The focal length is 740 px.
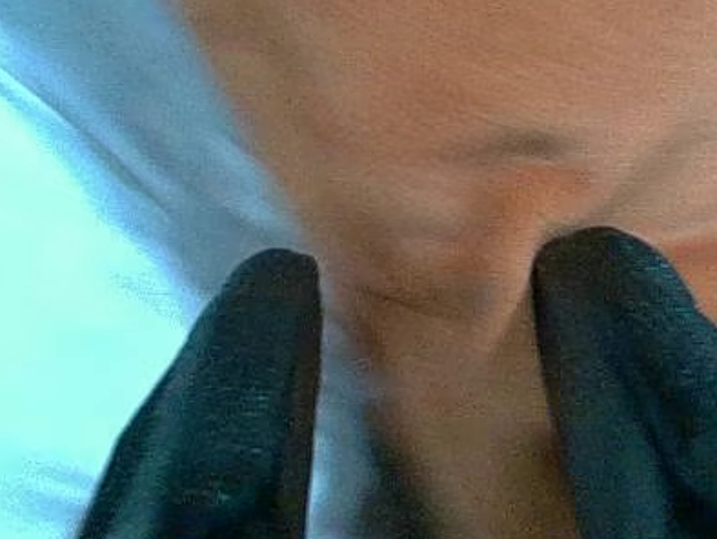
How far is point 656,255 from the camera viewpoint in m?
0.082

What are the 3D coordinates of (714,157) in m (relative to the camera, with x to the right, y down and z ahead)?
(0.046, -0.015, 0.093)

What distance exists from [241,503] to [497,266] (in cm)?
4.2

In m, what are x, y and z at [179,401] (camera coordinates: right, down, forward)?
(-0.016, 0.012, 0.066)

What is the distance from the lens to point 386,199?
0.089 metres

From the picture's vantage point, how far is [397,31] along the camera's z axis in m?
0.080

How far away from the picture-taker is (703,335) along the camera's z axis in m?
0.070

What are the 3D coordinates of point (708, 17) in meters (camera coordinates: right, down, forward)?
(0.044, -0.032, 0.089)

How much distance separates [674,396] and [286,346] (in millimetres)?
36

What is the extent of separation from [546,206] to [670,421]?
1.23 inches

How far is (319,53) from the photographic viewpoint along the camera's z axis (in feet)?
0.266

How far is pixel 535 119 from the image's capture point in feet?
0.274

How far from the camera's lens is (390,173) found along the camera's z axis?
87 mm

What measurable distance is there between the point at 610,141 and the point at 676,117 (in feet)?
0.034

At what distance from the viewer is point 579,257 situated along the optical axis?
3.29 inches

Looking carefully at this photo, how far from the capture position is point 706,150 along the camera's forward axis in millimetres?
92
